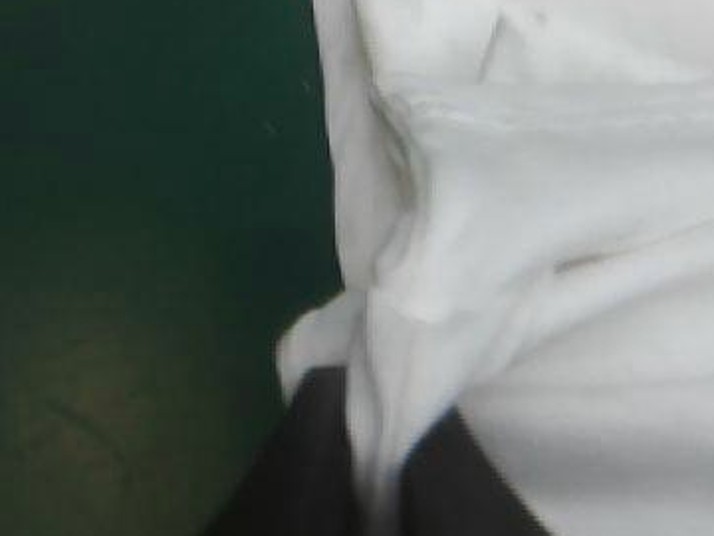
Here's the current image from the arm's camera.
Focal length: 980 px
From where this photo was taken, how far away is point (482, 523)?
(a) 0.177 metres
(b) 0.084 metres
(b) 0.084 metres
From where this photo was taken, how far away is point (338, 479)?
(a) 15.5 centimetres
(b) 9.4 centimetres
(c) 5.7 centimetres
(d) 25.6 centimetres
(b) 9.4 centimetres
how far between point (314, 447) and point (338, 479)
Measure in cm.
0.4 centimetres
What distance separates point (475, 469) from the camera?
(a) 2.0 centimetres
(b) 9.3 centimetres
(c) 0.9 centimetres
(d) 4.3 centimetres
(b) 9.3 centimetres
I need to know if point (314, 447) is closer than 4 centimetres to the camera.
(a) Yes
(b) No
(b) No
